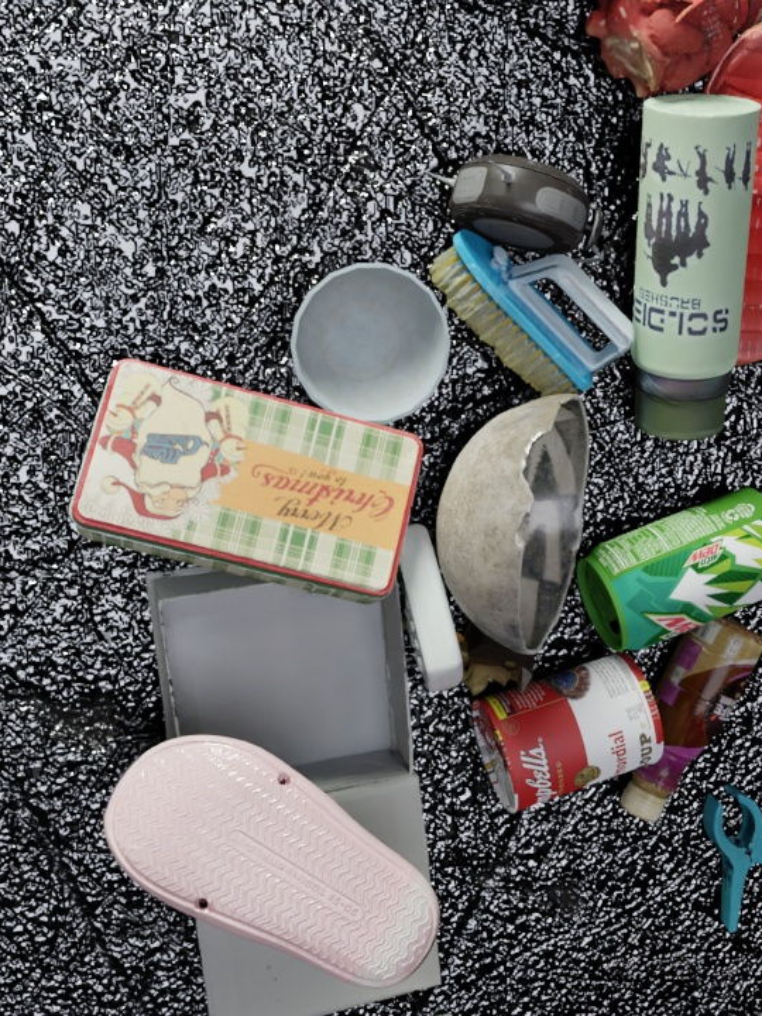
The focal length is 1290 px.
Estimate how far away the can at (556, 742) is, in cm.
94.9
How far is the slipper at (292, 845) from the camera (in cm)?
81.0
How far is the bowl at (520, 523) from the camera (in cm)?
87.7
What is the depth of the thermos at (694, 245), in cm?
89.1
